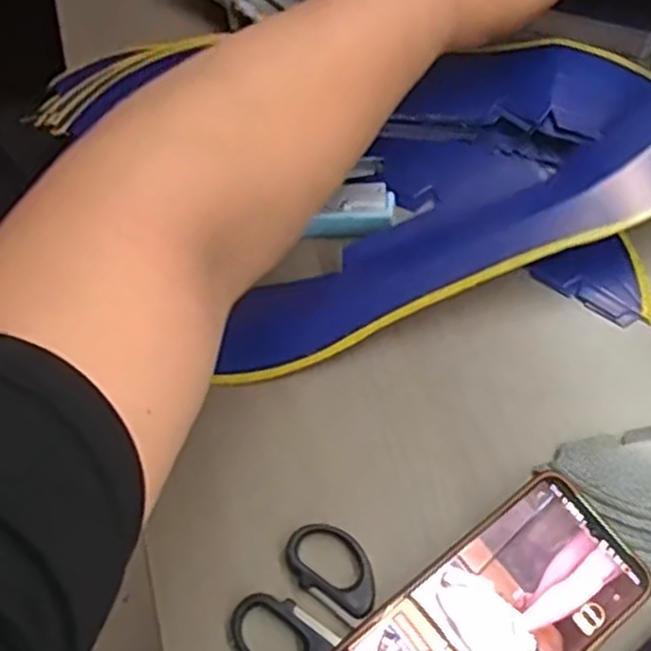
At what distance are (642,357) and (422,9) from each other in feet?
0.697

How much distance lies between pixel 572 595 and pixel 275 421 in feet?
0.578

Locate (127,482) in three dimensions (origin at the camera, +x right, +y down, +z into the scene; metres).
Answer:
(-0.059, 0.048, 0.235)

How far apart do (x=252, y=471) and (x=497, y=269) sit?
6.59 inches

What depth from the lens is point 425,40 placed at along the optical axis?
15.05 inches

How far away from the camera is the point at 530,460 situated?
1.243 ft

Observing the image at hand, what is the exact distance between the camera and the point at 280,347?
422 mm

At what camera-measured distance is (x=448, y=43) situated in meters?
0.404

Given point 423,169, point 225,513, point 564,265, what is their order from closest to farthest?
point 225,513
point 564,265
point 423,169

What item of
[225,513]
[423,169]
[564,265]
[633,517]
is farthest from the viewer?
[423,169]

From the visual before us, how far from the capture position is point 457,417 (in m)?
0.400

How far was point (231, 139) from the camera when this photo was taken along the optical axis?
0.985ft

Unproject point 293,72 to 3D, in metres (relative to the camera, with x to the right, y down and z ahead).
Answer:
(-0.013, -0.106, 0.332)

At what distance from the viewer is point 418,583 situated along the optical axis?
0.346m

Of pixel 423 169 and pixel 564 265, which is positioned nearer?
pixel 564 265

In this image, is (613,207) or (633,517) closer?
(633,517)

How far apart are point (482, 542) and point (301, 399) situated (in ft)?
0.412

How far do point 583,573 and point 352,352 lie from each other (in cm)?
16.8

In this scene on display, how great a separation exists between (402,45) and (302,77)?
2.57 inches

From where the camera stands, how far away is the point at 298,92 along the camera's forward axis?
32.9 cm

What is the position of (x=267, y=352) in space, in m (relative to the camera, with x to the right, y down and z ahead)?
(-0.031, 0.015, 0.423)

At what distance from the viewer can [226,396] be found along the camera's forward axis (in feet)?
1.379

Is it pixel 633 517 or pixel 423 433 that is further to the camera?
pixel 423 433
